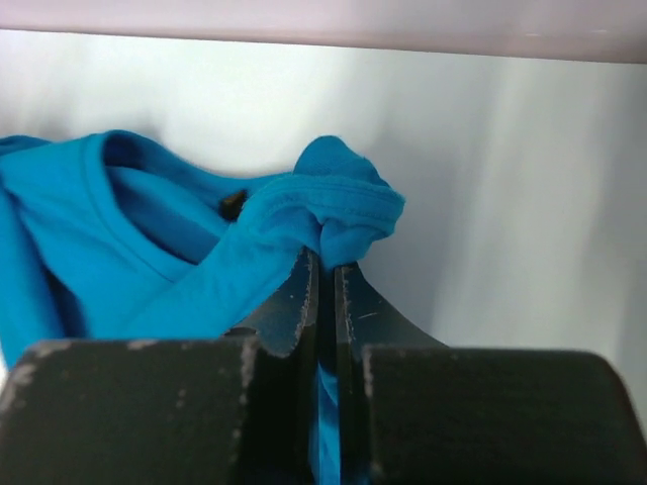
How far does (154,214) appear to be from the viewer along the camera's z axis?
0.883 ft

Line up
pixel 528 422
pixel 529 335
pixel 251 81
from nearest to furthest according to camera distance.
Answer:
pixel 528 422, pixel 529 335, pixel 251 81

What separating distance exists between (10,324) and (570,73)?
36.2cm

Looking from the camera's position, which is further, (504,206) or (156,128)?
(156,128)

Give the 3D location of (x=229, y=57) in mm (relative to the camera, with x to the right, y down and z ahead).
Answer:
(-65, -124, 260)

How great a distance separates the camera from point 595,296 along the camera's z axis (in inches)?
6.77

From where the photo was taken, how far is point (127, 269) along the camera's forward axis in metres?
0.266

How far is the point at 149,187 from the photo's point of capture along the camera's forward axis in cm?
27.1

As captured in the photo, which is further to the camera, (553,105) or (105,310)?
(105,310)

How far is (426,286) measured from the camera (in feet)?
0.650

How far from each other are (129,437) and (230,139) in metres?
0.237

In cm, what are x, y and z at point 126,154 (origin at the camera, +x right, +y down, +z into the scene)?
(-14.9, -6.7, 29.0)

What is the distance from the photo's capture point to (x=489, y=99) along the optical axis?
7.82 inches

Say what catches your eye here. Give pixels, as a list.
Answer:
- collar [334, 217]

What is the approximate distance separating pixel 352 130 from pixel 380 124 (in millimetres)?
16

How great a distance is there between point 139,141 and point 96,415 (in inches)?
11.44

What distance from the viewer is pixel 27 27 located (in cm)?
33.5

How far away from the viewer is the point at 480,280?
189 mm
